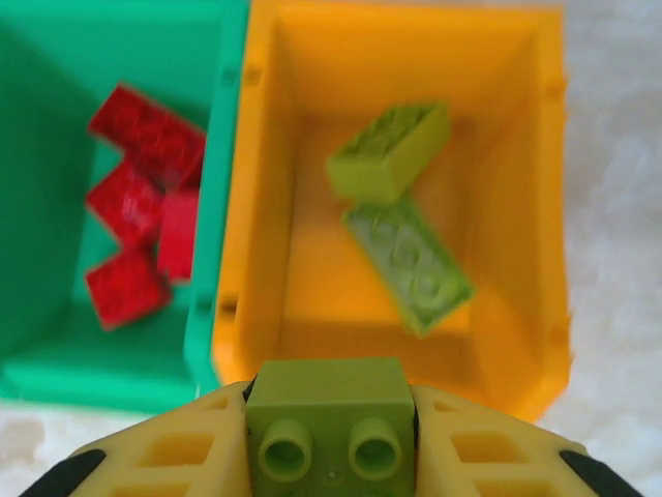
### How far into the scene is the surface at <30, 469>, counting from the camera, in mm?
222 mm.

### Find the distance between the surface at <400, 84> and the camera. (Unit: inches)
7.7 in.

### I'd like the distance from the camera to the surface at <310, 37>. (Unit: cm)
16.7 cm.

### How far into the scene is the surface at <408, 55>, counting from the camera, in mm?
173 mm.

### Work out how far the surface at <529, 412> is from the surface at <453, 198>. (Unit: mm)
114 mm.

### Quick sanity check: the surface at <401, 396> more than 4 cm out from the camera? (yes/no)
Yes.

